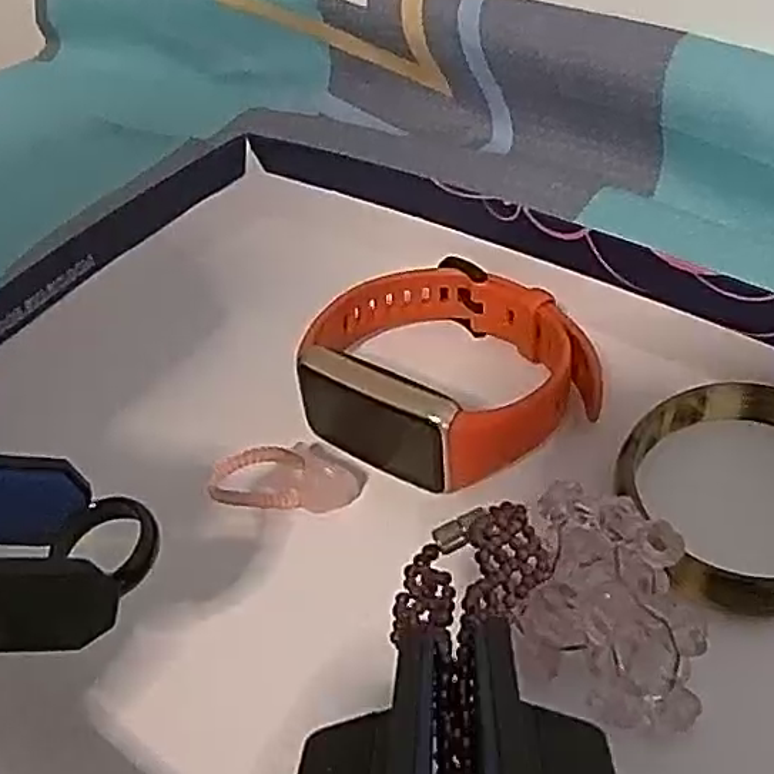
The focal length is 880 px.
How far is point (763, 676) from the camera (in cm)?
15.9
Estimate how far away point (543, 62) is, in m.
0.301
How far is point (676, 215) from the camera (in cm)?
27.4
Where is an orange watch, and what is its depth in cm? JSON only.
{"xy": [372, 412], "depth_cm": 19.0}
